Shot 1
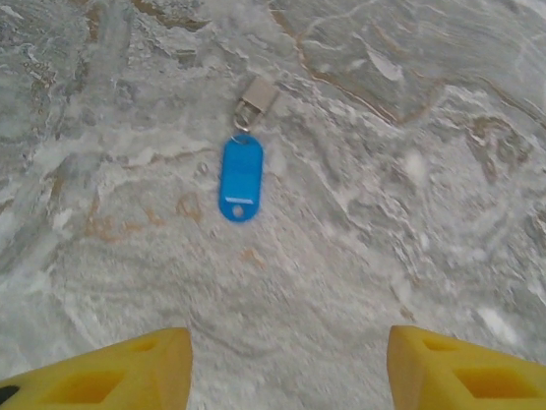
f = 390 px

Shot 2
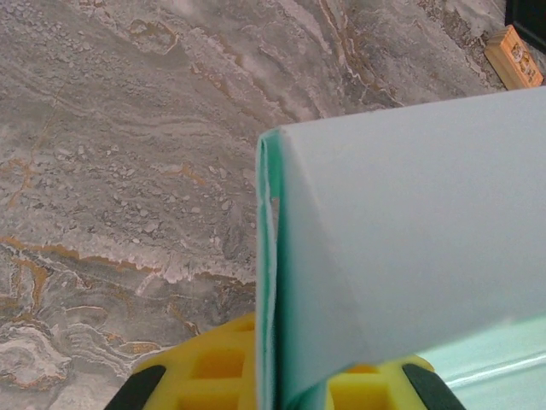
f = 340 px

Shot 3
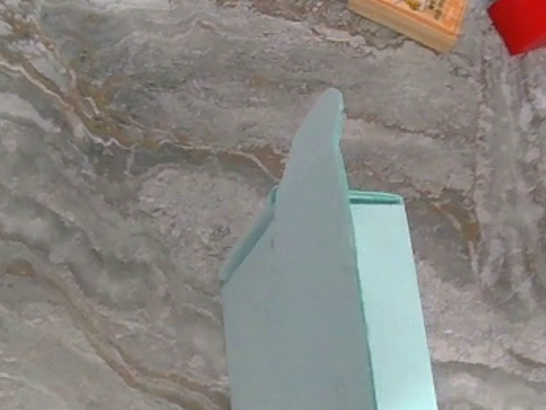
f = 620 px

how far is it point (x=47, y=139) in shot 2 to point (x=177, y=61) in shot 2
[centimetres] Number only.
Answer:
7.1
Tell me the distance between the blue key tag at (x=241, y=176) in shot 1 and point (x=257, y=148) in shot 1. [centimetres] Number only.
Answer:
1.8
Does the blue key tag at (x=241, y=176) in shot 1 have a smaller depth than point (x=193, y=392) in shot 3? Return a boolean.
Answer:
true
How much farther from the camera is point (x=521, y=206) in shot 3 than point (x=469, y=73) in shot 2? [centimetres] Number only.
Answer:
4.4
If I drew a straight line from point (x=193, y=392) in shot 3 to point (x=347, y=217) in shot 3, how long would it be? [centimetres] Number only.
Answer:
14.7
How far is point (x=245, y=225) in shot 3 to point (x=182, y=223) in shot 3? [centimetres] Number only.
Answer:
2.8
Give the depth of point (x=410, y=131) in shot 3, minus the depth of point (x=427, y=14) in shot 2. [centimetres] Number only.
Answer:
6.6
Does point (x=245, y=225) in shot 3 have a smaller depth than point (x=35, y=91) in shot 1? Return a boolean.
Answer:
false
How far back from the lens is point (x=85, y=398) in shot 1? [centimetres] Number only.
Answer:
7.2
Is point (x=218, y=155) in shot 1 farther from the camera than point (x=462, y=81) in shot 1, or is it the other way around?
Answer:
point (x=462, y=81) in shot 1
